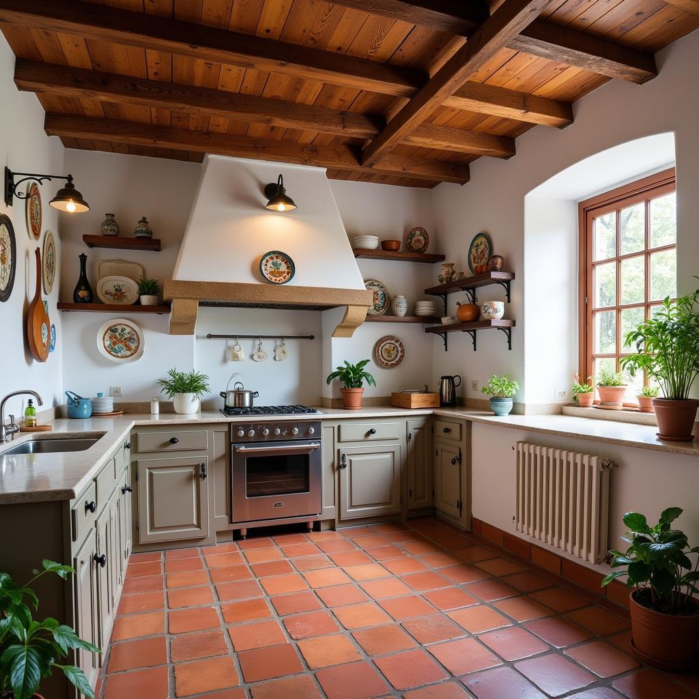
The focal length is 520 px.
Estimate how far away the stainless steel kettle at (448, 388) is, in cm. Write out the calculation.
Edge pixels: (450, 375), (450, 407)
Real size ~ 25.1 cm
Size in pixels = 407 - 375 = 32 px
Distance from the camera = focal length * real size / size in pixels = 520 * 25.1 / 32 = 407.9 cm
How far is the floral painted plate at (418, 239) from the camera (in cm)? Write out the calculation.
Edge pixels: (417, 226), (417, 253)
Real size ~ 23.2 cm
Size in pixels = 253 - 226 = 27 px
Distance from the camera = focal length * real size / size in pixels = 520 * 23.2 / 27 = 446.8 cm
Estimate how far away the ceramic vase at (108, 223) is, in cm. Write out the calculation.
Edge pixels: (109, 213), (109, 236)
Real size ~ 16.4 cm
Size in pixels = 236 - 213 = 23 px
Distance from the camera = focal length * real size / size in pixels = 520 * 16.4 / 23 = 370.8 cm
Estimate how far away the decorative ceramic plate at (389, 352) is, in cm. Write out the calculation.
Edge pixels: (389, 335), (389, 369)
Real size ~ 28.8 cm
Size in pixels = 369 - 335 = 34 px
Distance from the camera = focal length * real size / size in pixels = 520 * 28.8 / 34 = 440.5 cm
